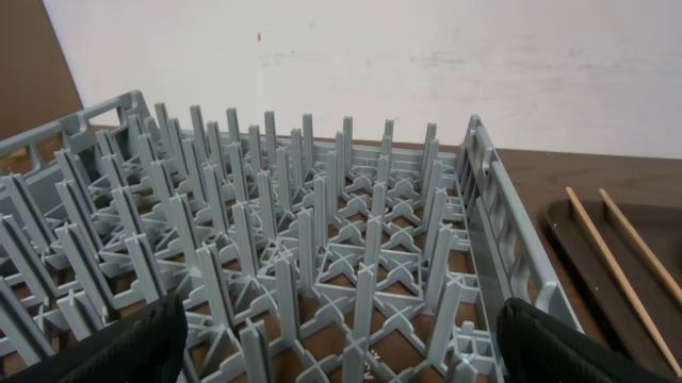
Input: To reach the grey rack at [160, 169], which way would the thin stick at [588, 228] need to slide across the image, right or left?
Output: left
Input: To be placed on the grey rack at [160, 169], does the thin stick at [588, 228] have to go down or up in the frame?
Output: up
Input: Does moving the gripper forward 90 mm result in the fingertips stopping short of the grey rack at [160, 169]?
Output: yes
